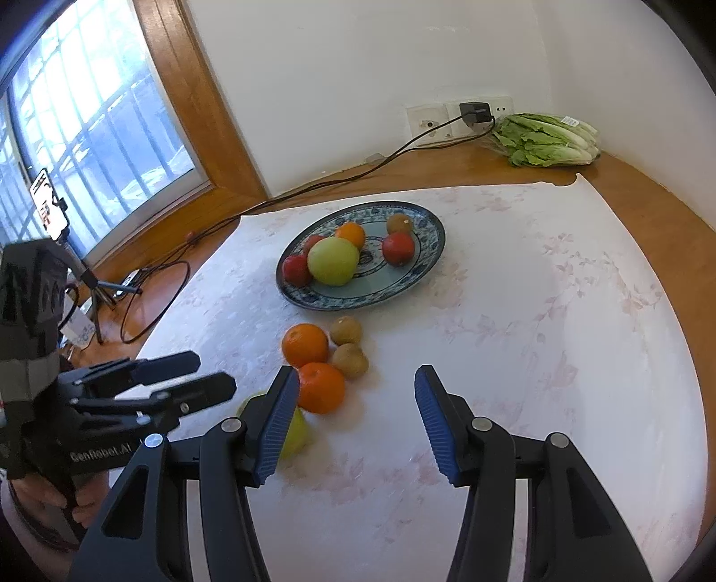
depth order the spot at x=419, y=341 vs the green apple located at x=296, y=433 - farther - the spot at x=419, y=341
3D distance between the blue patterned plate located at x=380, y=280 and the green apple located at x=296, y=433 - 15.0cm
the white flowered cloth located at x=537, y=314 distance from the spot at x=436, y=268 - 10.2cm
the white flowered cloth located at x=537, y=314 observed depth - 17.9cm
farthest of the spot at x=446, y=425 and the blue patterned plate located at x=380, y=280 - the blue patterned plate located at x=380, y=280
